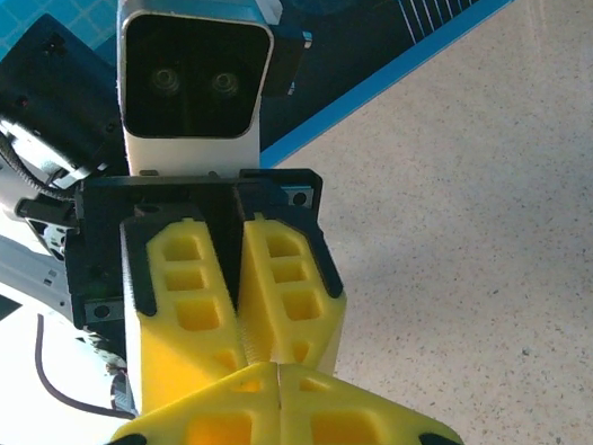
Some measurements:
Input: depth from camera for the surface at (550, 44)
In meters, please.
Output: The depth is 0.606 m.
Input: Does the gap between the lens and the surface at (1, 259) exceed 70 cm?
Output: no
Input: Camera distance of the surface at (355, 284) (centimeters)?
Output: About 52.3 cm.
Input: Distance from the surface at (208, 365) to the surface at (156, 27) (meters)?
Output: That's roughly 0.094 m.
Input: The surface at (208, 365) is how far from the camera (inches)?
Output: The depth is 4.0 in.
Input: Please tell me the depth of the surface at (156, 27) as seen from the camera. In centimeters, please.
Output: About 12.3 cm.
